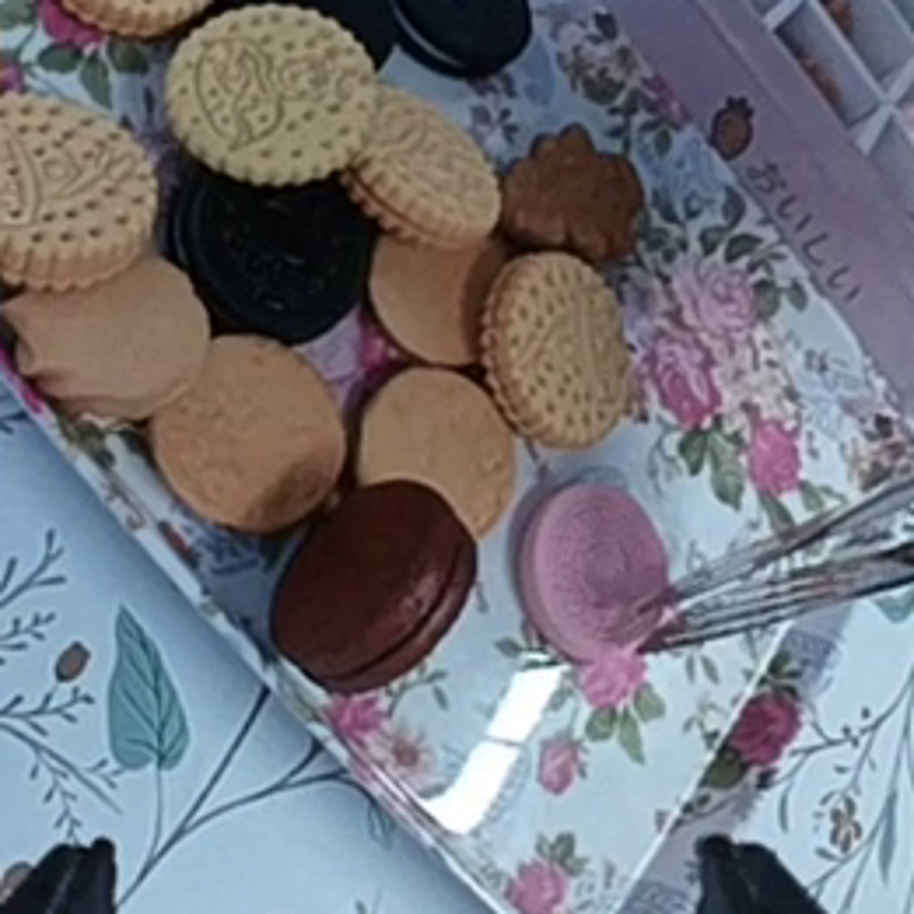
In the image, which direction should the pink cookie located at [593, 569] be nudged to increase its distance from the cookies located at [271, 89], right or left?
Right

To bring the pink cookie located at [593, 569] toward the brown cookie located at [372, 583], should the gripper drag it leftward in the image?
Yes

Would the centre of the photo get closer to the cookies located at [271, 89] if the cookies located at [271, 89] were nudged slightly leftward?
No

